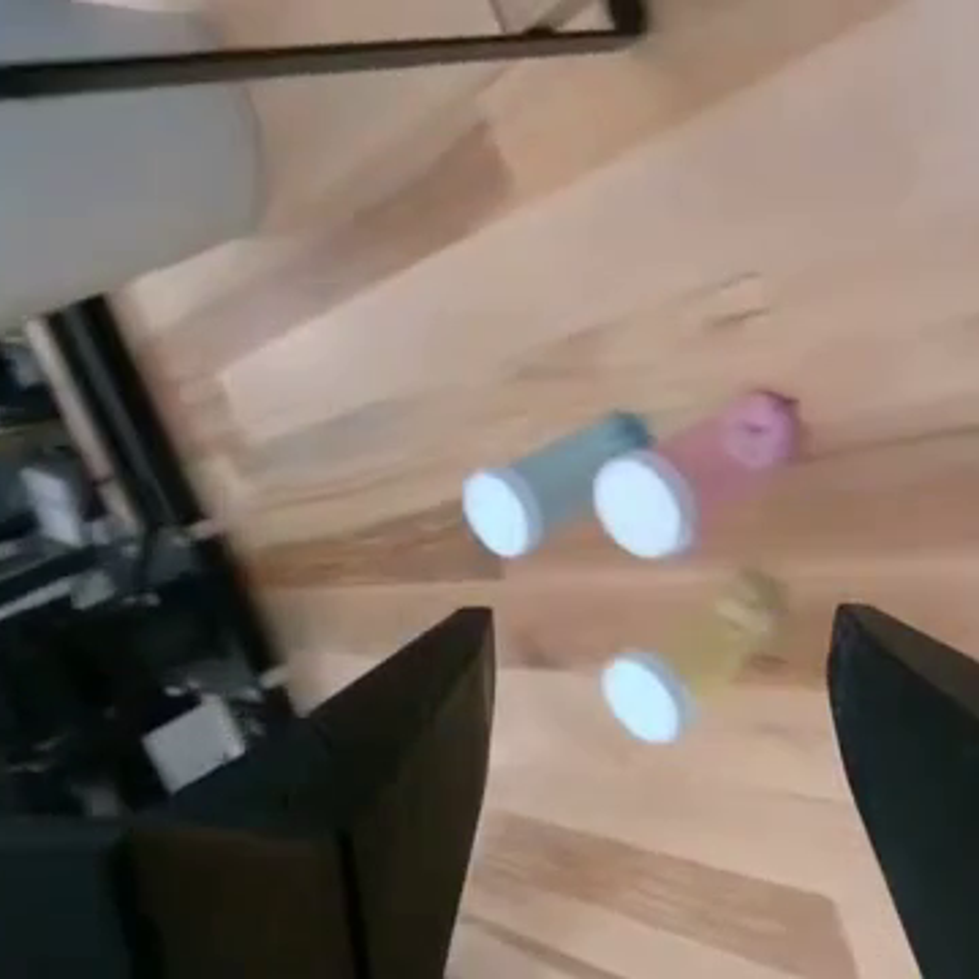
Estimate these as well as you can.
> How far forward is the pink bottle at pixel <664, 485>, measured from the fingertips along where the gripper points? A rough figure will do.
10 cm.
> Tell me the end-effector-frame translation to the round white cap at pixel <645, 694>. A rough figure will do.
Right: 1 cm / down: 8 cm / forward: 12 cm.
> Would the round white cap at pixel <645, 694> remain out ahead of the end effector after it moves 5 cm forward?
Yes.
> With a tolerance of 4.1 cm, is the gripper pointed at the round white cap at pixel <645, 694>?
No.
